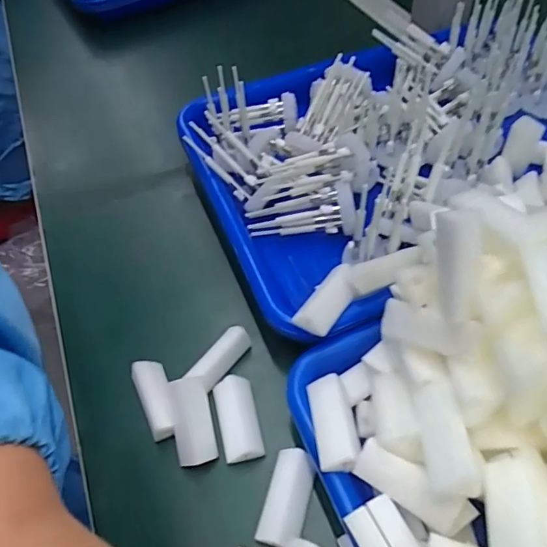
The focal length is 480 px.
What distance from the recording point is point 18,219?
46.79 inches

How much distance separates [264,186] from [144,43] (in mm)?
372

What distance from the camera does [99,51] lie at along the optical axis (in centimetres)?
60.6

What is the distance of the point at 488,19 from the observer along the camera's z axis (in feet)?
1.379

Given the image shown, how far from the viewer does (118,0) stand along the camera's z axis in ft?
1.857

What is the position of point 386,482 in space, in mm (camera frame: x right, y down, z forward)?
(50, 92, 213)

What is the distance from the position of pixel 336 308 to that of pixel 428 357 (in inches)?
2.53

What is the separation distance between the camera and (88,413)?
0.942 feet

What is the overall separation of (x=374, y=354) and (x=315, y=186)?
0.127m

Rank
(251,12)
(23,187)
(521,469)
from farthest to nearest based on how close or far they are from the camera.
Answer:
1. (23,187)
2. (251,12)
3. (521,469)

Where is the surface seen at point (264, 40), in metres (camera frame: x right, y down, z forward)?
(-0.012, -0.321, 0.669)

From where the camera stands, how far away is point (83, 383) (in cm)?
29.9

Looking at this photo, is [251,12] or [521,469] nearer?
[521,469]

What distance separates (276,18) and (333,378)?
0.583m

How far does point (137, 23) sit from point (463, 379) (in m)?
0.590

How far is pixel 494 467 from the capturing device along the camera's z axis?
0.628ft

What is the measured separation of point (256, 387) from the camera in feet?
0.964

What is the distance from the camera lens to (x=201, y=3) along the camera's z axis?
631 mm

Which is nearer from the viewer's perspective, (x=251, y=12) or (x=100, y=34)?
(x=100, y=34)

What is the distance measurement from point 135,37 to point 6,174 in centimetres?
67.0

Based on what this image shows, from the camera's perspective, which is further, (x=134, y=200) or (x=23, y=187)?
(x=23, y=187)

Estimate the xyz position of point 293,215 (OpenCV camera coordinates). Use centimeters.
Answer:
(1.4, -4.0, 33.4)

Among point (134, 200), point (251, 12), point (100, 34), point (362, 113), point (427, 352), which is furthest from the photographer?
point (251, 12)
